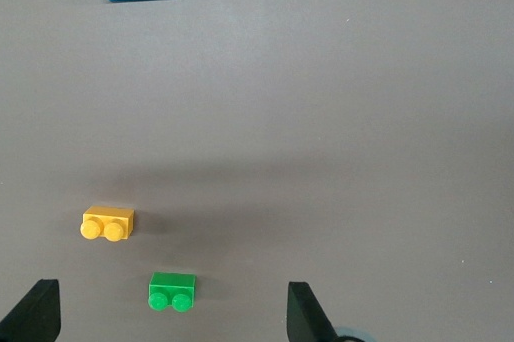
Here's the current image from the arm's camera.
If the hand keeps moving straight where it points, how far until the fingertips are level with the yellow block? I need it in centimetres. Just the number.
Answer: 34.7
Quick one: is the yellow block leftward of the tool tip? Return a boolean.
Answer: True
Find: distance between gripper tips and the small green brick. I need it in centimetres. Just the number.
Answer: 39.5
